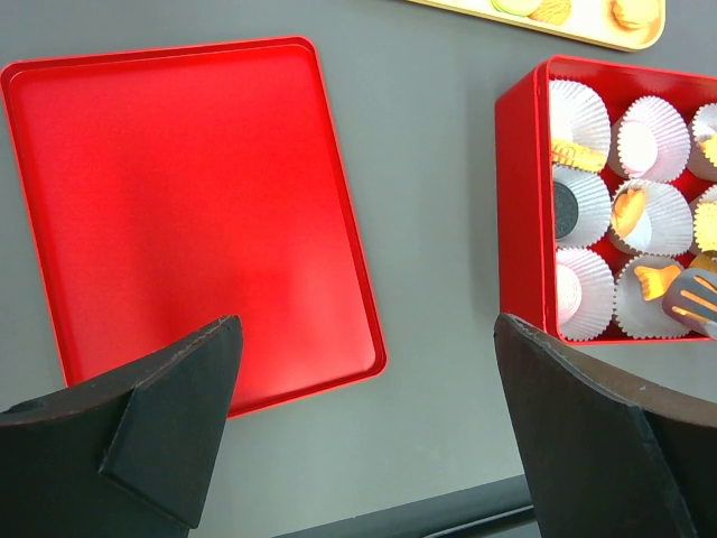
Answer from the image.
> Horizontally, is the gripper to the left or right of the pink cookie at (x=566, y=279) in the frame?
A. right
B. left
B.
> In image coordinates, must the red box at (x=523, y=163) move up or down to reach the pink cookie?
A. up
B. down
B.
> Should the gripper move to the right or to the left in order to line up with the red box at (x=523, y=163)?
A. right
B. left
A.
